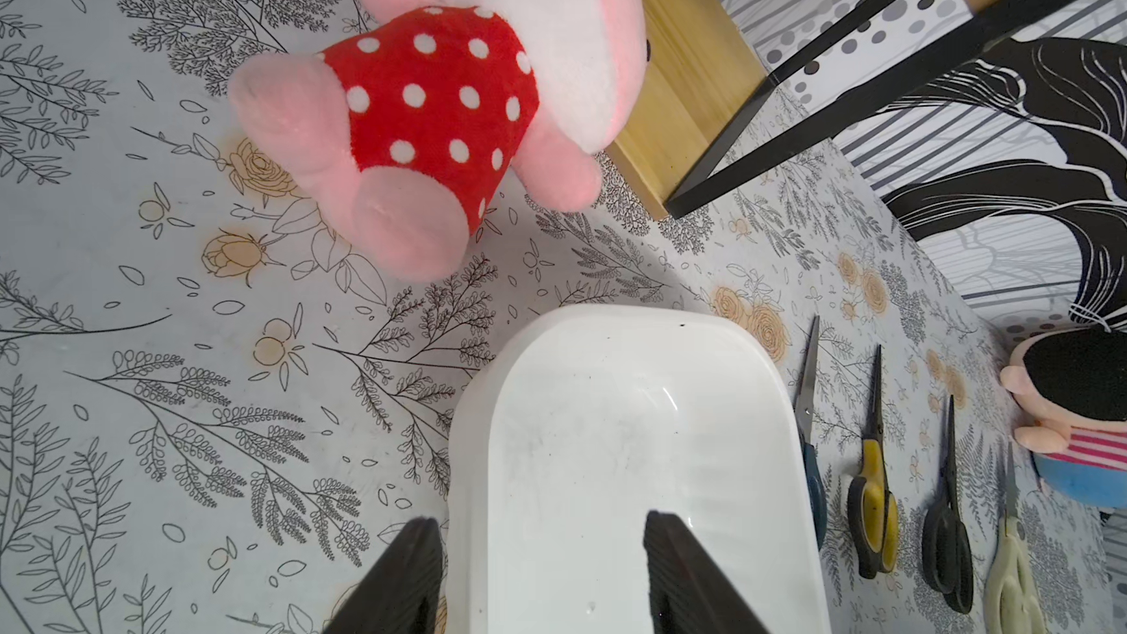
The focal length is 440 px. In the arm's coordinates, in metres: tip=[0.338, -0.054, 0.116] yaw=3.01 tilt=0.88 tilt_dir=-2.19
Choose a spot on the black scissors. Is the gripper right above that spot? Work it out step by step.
Black scissors: at (946, 538)
Going straight down, the gripper lands at: (414, 482)
Offset right in the image ≈ 0.426 m
Offset up in the image ≈ -0.065 m
Image right, in the arm's axes = (cos(yaw), sin(yaw)) = (cos(3.01), sin(3.01)) = (-0.991, 0.131)
Image up, in the arm's axes = (-sin(yaw), cos(yaw)) = (-0.131, -0.991)
Move = offset right × image right + offset up × image up = 0.426 × (-0.991, 0.131) + (-0.065) × (-0.131, -0.991) = (-0.414, 0.120) m
New position = tip + move = (0.338, -0.054) + (-0.414, 0.120) = (-0.076, 0.066) m
Length of the move = √((-0.414)² + 0.120²) = 0.431 m
Lined up (within 0.02 m)? 0.431 ≥ 0.02, so no
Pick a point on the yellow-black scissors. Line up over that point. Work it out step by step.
Yellow-black scissors: at (872, 503)
Going straight down, the gripper lands at: (414, 482)
Offset right in the image ≈ 0.324 m
Offset up in the image ≈ -0.033 m
Image right, in the arm's axes = (cos(yaw), sin(yaw)) = (cos(3.01), sin(3.01)) = (-0.991, 0.131)
Image up, in the arm's axes = (-sin(yaw), cos(yaw)) = (-0.131, -0.991)
Move = offset right × image right + offset up × image up = 0.324 × (-0.991, 0.131) + (-0.033) × (-0.131, -0.991) = (-0.317, 0.075) m
New position = tip + move = (0.338, -0.054) + (-0.317, 0.075) = (0.021, 0.021) m
Length of the move = √((-0.317)² + 0.075²) = 0.326 m
Lined up already (within 0.02 m)? 0.326 ≥ 0.02, so no
